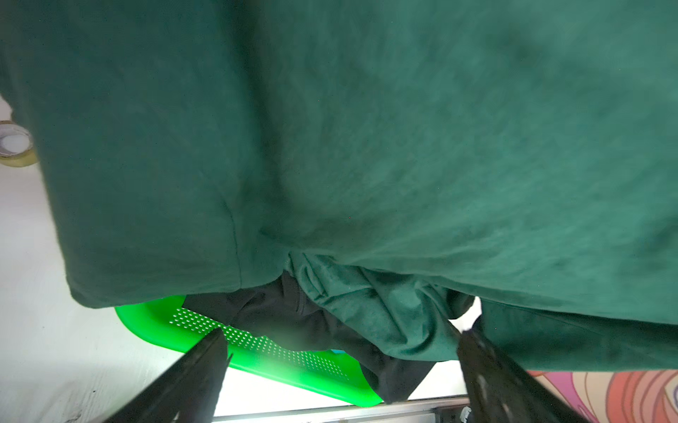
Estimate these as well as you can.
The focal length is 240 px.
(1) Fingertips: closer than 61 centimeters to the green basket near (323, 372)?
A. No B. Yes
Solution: B.
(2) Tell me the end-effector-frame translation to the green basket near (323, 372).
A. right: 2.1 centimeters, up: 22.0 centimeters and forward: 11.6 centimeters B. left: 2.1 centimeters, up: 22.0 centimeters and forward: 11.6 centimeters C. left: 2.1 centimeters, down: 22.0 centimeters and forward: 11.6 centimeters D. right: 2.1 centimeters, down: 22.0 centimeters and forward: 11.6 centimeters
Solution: C.
